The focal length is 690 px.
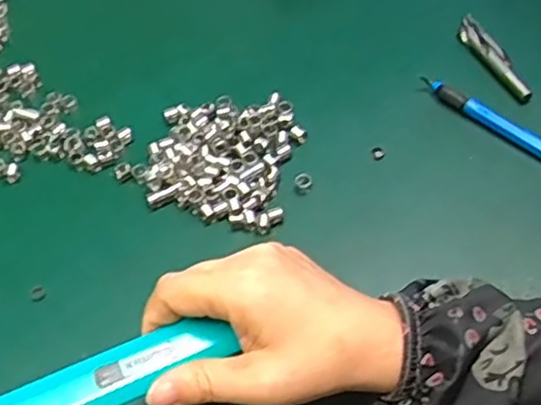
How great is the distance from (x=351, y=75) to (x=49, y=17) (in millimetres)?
254

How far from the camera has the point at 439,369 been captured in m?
0.294

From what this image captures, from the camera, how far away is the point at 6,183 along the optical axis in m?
0.466

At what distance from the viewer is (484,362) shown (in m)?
0.300

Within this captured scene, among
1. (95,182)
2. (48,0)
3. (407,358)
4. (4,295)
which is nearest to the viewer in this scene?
(407,358)

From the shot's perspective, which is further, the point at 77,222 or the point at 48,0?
the point at 48,0

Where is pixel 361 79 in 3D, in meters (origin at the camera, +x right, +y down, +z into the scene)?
(0.067, -0.090, 0.504)

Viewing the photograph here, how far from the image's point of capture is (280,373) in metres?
0.293

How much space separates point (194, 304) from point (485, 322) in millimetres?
130

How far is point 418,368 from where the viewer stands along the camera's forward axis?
0.299m

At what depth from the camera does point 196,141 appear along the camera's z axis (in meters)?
0.461

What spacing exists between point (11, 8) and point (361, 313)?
42.1 cm

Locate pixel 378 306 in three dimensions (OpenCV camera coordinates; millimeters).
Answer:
(51, 49, 322)

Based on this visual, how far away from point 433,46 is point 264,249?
0.917 feet

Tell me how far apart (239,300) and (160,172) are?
0.173 meters

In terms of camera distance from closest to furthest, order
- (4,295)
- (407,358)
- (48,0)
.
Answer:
(407,358)
(4,295)
(48,0)

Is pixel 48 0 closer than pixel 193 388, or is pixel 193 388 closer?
pixel 193 388

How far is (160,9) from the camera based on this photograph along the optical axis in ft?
1.891

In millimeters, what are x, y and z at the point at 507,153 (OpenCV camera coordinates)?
(157, -33, 450)

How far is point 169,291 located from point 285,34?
0.291m

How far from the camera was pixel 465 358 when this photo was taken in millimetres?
290

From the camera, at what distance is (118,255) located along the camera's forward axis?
16.74 inches

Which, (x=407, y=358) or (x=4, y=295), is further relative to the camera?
(x=4, y=295)
